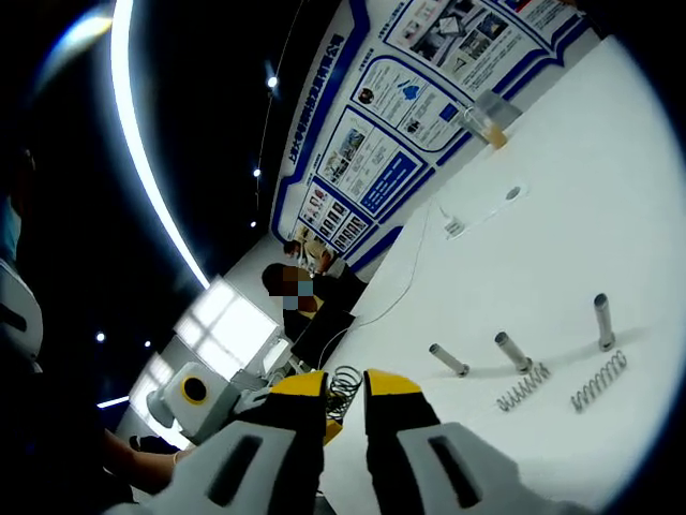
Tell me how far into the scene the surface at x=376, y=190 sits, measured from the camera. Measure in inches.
106.4 inches.
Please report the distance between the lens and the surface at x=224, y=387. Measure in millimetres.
It's about 171 millimetres away.
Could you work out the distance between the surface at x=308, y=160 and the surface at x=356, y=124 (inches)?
I get 38.5 inches.
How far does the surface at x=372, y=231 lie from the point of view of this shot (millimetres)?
Estimated at 3316 millimetres.
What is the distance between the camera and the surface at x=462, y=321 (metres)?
Looks like 0.281 metres.
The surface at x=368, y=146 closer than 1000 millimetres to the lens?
no
